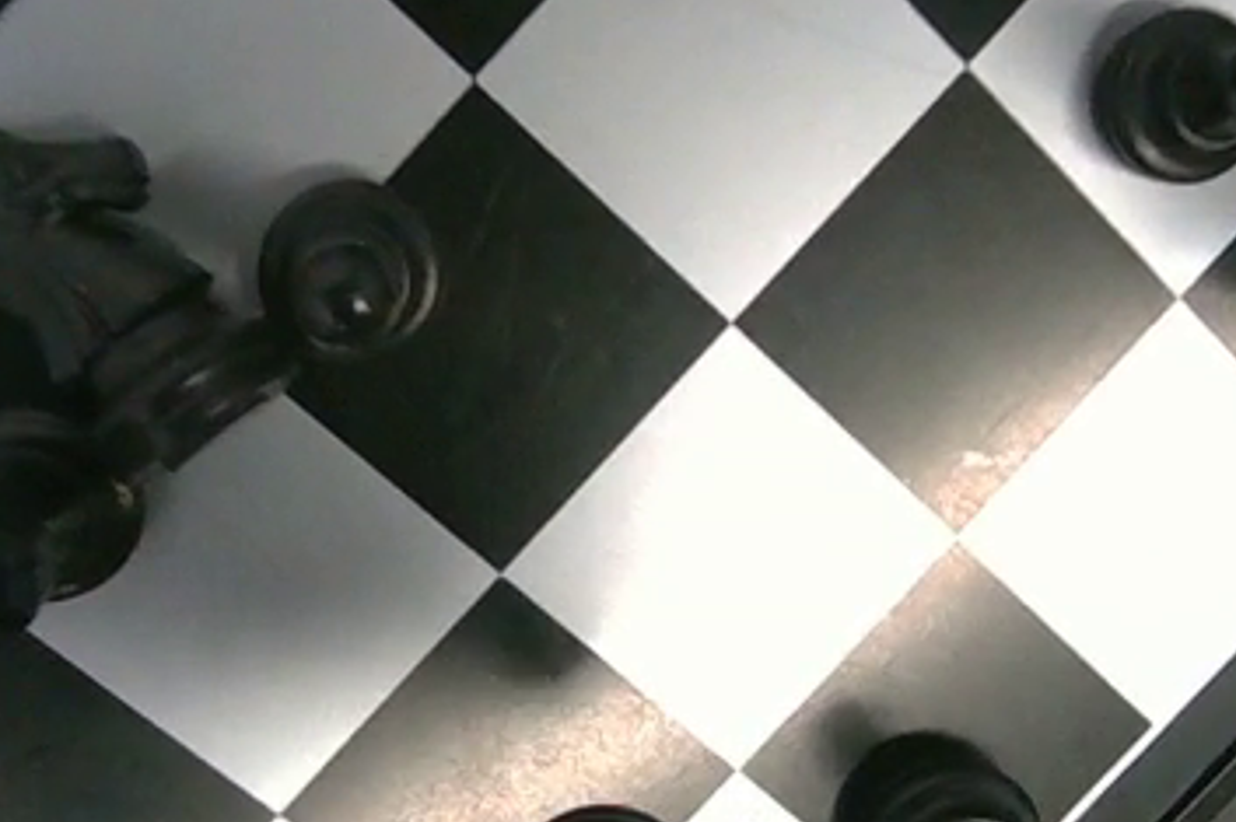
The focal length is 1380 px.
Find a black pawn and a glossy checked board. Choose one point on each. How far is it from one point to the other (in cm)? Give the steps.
Black pawn: pixel (1188, 89), depth ≈ 12.1 cm
Glossy checked board: pixel (831, 417), depth ≈ 13.0 cm
Difference in the image plane ≈ 4.2 cm
Depth difference = 13.0 − 12.1 = 0.9 cm
Straight-line distance = √(difference in the image plane² + depth difference²) = √(4.2² + 0.9²) = 4.3 cm
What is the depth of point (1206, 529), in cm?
13.9
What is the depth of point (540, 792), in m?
0.134
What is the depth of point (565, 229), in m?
0.122
